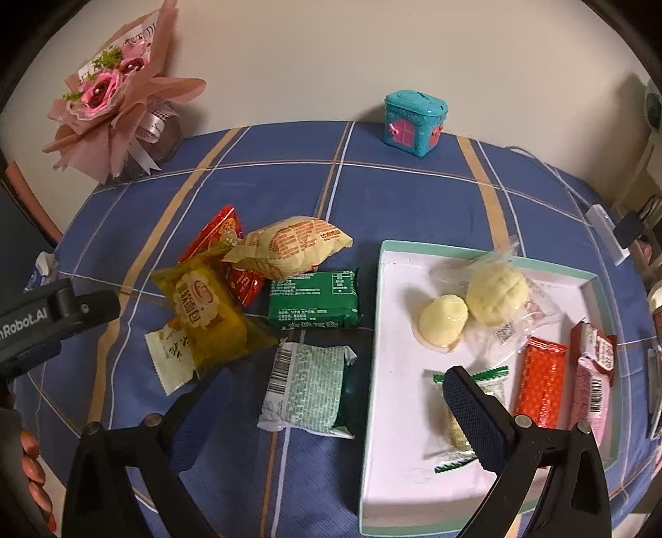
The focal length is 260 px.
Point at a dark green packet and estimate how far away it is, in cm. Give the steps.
Pixel: (314, 304)
Endpoints: (268, 303), (357, 298)
Size in pixels = sqrt((357 - 268)**2 + (303 - 298)**2) = 89 px
True size ~ 6.9 cm
Distance = focal length * true size / size in pixels = 260 * 6.9 / 89 = 20.2 cm
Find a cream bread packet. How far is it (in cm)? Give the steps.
Pixel: (289, 248)
Endpoints: (277, 222), (297, 275)
Size in pixels = sqrt((297 - 277)**2 + (275 - 222)**2) = 57 px
True size ~ 4.2 cm
Distance = focal length * true size / size in pixels = 260 * 4.2 / 57 = 19.2 cm
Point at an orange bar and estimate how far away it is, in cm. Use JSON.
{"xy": [542, 380], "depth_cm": 15.9}
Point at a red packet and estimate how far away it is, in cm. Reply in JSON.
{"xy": [223, 228], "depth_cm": 21.9}
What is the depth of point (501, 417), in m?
0.063
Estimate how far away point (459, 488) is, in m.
0.136
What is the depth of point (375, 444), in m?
0.161
